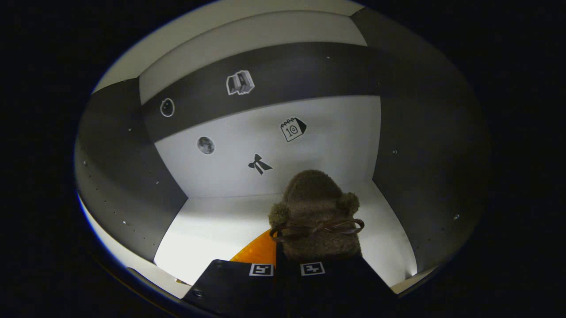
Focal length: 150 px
Q: For this image, determine the depth of pixel column 273, row 213. Report lengths in cm.
A: 10.6 centimetres
Q: Need the closer of pixel column 334, row 232 and pixel column 336, row 206 to the camera.
A: Pixel column 334, row 232
Q: Which of pixel column 330, row 239 or pixel column 384, row 160 is the shorter distance from the camera?
A: Pixel column 330, row 239
Q: Which of pixel column 296, row 246 and pixel column 357, row 141 is at the front, depth-wise?
A: Pixel column 296, row 246
Q: Pixel column 384, row 160 to pixel column 336, row 206, how far, in cm?
A: 19.1 centimetres
